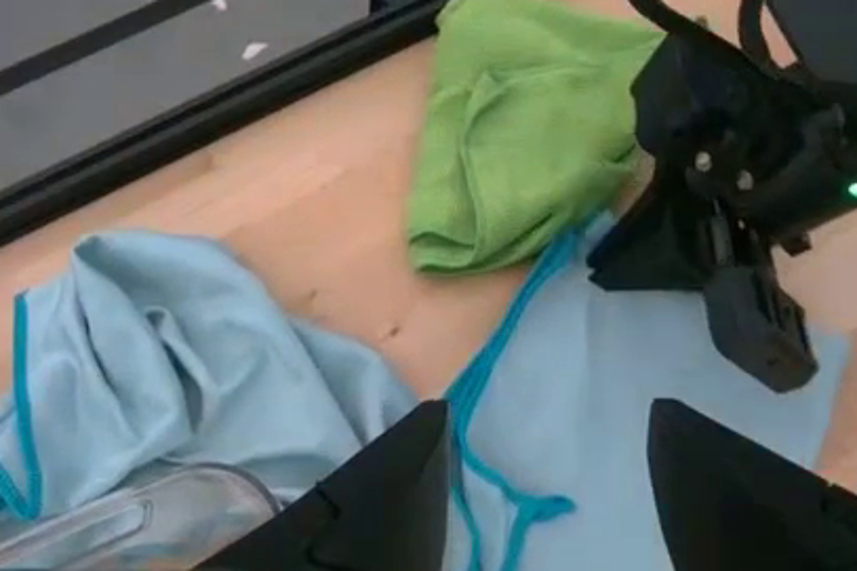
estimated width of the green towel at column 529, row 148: 12.2 centimeters
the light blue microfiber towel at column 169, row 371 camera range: 32.0 centimeters
